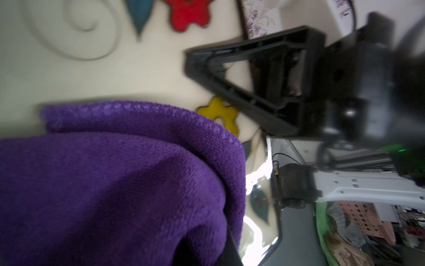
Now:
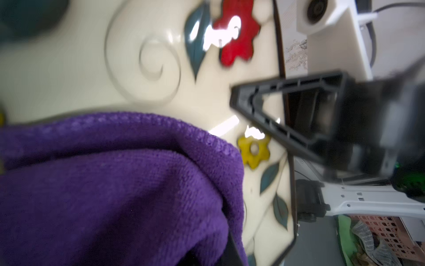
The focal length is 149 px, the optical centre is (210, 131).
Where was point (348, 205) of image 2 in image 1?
[342, 191]
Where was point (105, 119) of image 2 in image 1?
moved
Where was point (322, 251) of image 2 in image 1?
[301, 233]
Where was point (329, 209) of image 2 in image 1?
[320, 195]
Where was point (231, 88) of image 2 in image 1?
moved
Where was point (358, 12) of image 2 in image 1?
out of view
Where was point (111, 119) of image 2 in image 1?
moved
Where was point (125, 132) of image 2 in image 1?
moved
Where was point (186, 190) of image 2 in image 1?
moved
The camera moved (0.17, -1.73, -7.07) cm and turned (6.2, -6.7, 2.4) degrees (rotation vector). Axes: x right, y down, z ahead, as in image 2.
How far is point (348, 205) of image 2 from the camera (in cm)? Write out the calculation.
Same point in image 1: (342, 191)
Lens distortion: small, but non-square pixels can throw off triangulation
Depth by eye ≈ 31.4 cm
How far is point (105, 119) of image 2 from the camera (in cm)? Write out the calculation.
Same point in image 1: it moved, so can't triangulate
Depth by eye ≈ 5.7 cm
